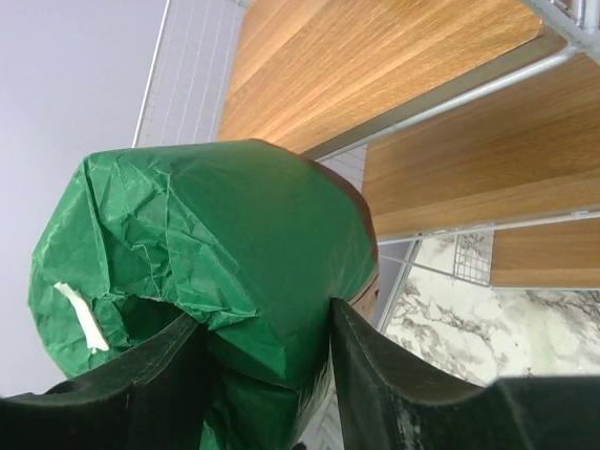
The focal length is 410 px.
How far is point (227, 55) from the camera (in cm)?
53.2
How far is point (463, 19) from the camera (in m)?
0.14
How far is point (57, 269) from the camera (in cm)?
13.0
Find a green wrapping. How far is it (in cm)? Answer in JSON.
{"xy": [230, 233], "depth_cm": 11.3}
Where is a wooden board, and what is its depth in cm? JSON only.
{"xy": [533, 149], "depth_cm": 28.2}
